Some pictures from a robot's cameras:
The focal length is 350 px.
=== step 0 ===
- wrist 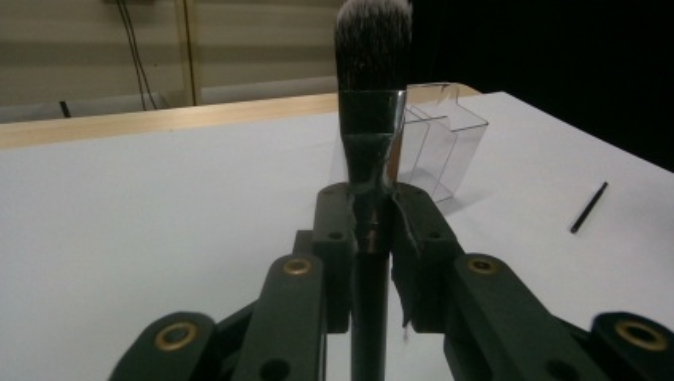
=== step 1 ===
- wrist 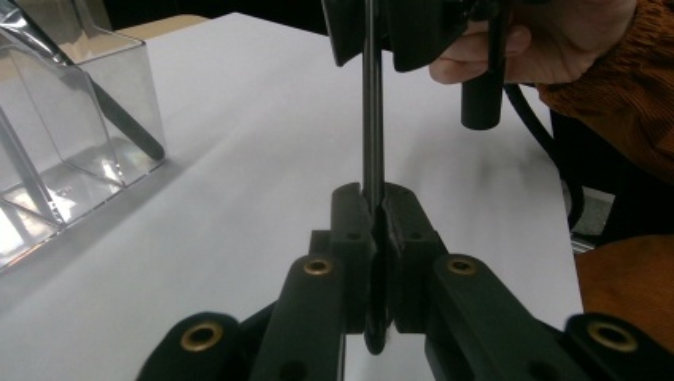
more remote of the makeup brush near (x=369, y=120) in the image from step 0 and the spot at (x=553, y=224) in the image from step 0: The spot at (x=553, y=224) in the image from step 0
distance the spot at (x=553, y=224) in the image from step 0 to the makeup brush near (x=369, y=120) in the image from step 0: 34.8 cm
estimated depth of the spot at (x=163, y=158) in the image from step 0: 32.9 cm
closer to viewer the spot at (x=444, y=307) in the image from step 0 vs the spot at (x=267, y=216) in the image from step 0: The spot at (x=444, y=307) in the image from step 0
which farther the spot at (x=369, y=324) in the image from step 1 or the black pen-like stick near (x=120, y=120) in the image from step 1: The black pen-like stick near (x=120, y=120) in the image from step 1
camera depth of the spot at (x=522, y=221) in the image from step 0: 34.4 cm
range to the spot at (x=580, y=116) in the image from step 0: 88.5 cm
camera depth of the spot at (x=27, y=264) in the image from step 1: 17.6 cm
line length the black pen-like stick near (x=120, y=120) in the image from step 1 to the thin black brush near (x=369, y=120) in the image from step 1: 17.2 cm
